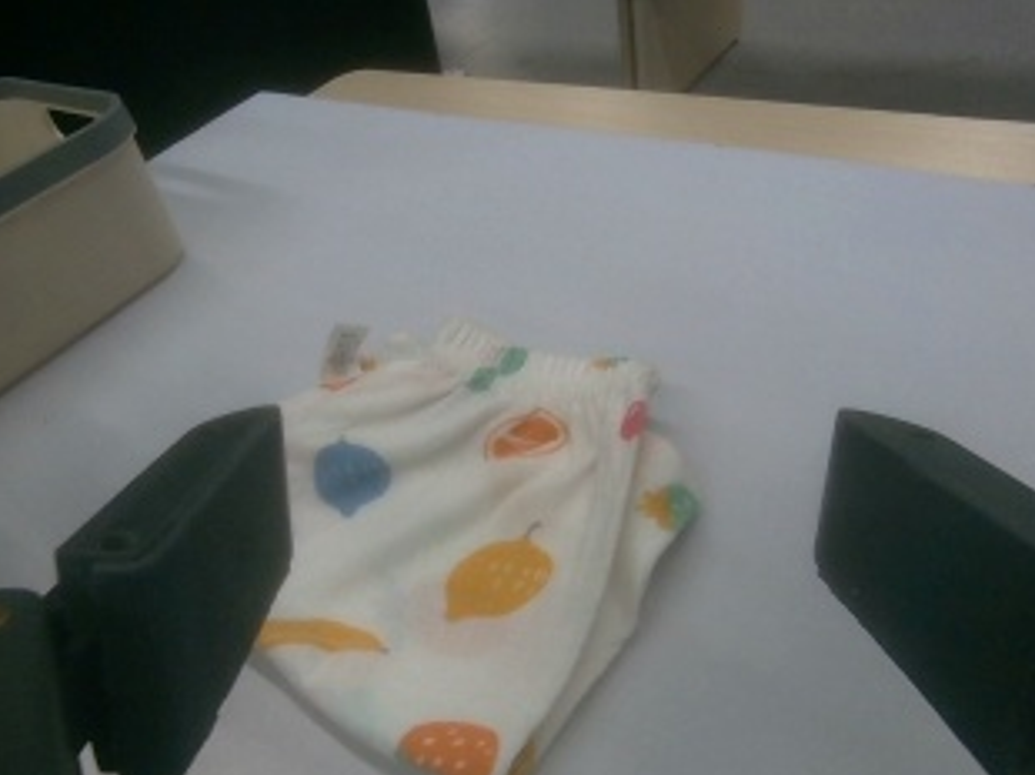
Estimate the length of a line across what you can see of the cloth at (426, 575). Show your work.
Actual span ≈ 14.1 cm
Opposite edges: (341, 732), (545, 356)
Span in pixels = √((545 − 341)² + (732 − 356)²) = 428 px
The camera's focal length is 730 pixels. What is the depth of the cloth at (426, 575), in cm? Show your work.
Distance = focal length × actual span ÷ span in pixels = 730 × 14.1 ÷ 428 = 24.0 cm
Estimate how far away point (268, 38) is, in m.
1.163
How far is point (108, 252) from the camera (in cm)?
37.9
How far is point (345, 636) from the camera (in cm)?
21.4
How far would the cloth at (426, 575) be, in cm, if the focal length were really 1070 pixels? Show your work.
Distance = focal length × actual span ÷ span in pixels = 1070 × 14.1 ÷ 428 = 35.2 cm
